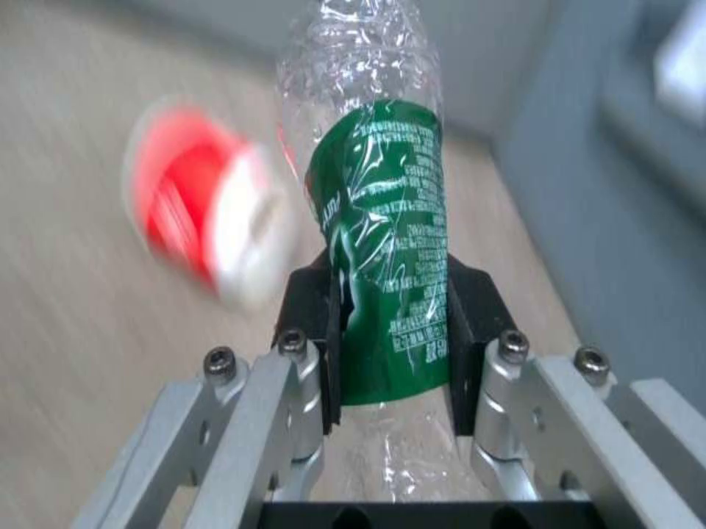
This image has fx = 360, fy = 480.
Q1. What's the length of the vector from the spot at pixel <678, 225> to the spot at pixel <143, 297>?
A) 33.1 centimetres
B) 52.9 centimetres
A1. B

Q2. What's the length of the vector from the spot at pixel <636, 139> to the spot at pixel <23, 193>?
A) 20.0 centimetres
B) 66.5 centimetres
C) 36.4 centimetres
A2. B

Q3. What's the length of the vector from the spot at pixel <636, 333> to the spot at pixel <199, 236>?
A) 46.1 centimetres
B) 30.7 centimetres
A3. A

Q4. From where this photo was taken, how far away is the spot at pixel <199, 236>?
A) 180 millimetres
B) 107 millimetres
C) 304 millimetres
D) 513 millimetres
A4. C

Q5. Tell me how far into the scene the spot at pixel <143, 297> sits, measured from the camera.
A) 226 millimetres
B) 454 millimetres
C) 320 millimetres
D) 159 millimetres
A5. C

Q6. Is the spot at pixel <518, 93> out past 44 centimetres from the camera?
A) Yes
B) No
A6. A

